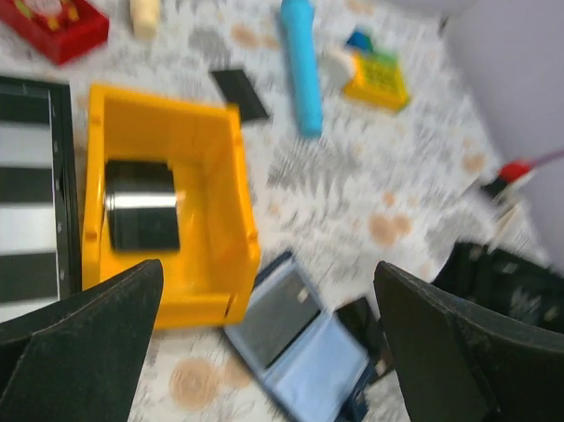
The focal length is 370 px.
### am i left of the chessboard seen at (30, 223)
No.

### Please estimate the fingertips' distance from the yellow bin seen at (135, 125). (Unit: metres)
Around 0.216m.

